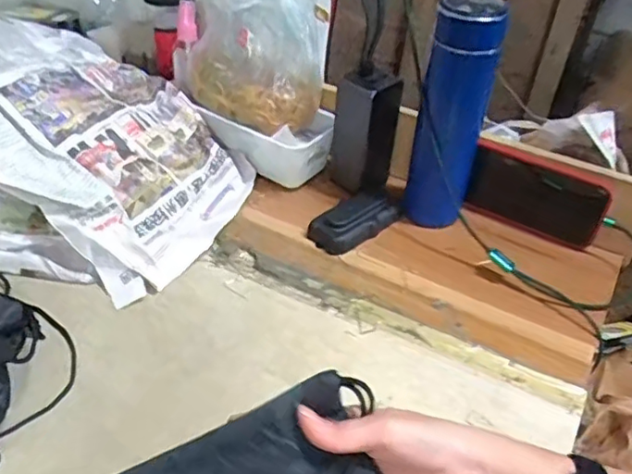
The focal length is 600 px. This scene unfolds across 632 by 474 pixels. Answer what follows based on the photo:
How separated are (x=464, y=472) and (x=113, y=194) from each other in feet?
1.32

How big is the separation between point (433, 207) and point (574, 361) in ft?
0.69

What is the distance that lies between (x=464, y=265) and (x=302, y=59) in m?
0.27

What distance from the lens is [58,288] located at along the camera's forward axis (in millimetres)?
567

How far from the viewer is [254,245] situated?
2.061 ft

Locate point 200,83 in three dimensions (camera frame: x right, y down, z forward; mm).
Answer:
(-129, -169, 692)

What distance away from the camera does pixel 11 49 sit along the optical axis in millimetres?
601

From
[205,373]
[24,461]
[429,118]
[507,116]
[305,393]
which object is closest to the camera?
[305,393]

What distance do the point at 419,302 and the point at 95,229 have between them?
0.31 m

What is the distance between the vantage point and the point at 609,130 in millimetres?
998

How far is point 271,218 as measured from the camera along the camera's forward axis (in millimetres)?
658

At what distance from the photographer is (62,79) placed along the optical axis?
2.029ft

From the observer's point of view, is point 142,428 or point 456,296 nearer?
point 142,428

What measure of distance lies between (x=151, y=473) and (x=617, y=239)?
1.613 ft

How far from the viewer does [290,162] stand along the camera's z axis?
26.14 inches

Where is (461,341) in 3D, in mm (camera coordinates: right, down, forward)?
(131, 94, 538)

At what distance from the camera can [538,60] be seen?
1.69 meters

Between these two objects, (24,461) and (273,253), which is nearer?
(24,461)

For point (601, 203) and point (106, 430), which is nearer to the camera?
point (106, 430)

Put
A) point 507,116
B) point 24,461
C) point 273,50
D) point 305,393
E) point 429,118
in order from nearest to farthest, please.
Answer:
1. point 305,393
2. point 24,461
3. point 429,118
4. point 273,50
5. point 507,116

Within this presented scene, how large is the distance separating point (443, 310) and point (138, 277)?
28.8cm

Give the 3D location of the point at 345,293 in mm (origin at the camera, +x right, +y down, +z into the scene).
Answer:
(28, 55, 576)

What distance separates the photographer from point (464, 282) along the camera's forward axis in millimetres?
598
